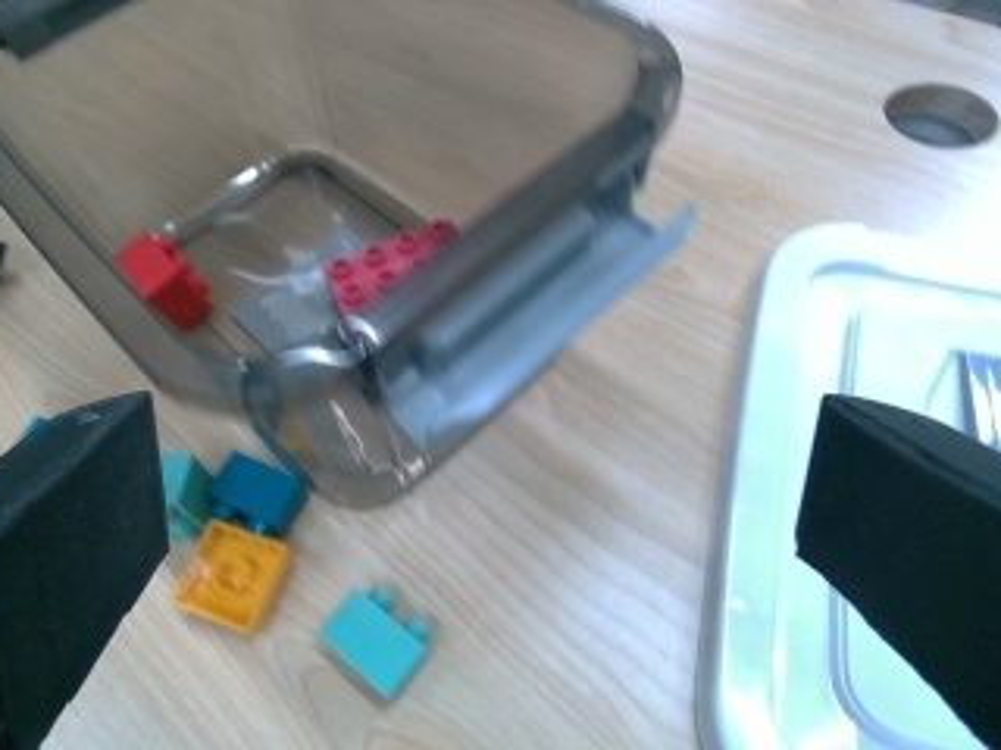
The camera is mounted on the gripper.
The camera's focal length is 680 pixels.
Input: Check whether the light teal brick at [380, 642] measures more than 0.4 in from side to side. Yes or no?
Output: Yes
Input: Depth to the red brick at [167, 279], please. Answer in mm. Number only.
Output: 286
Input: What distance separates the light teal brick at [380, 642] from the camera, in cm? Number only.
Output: 21.7
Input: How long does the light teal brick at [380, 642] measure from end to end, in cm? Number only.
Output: 3.2
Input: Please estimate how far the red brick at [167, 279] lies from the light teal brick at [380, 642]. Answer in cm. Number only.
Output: 17.1
